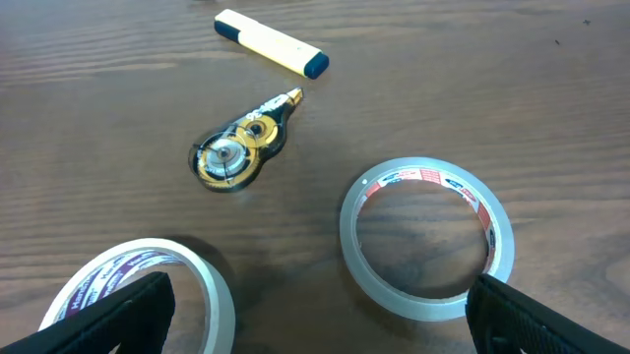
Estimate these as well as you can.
Input: jaws right of the yellow highlighter at pixel x=289, y=52?
A: Yes
B: No
Output: A
Input: Toward which side of the frame must the yellow highlighter at pixel x=289, y=52 be moved to get to the tape roll at pixel x=420, y=168? Choose left or right.
A: left
B: right
Output: B
Input: Should the tape roll at pixel x=420, y=168 go down or up in the frame in order to reach the yellow highlighter at pixel x=289, y=52?
A: down
B: up
Output: B
Input: From the tape roll at pixel x=420, y=168 to the yellow-black correction tape dispenser at pixel x=230, y=151: what is the 3D move in camera-relative left/right, up/down and forward/back?
A: 12 centimetres right, 1 centimetre up, 1 centimetre forward
B: 12 centimetres left, 1 centimetre up, 1 centimetre forward
Output: B
